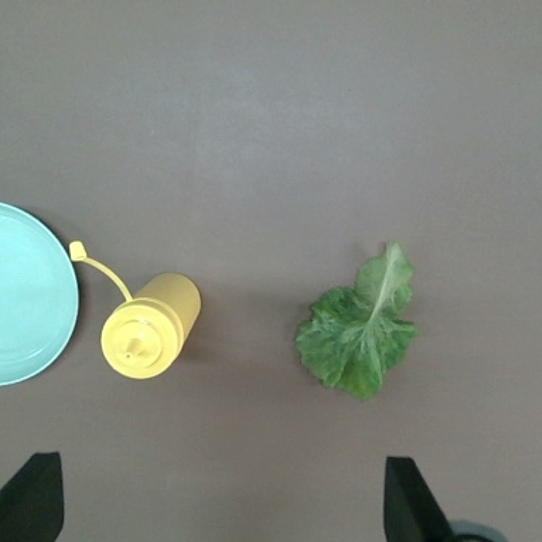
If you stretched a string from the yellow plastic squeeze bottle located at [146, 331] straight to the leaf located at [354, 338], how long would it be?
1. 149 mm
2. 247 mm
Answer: 2
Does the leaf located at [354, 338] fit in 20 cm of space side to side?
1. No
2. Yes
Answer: 2
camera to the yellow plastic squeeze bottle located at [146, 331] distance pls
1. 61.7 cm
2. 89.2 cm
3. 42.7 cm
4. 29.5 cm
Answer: 3
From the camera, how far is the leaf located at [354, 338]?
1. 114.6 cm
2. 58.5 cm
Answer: 2
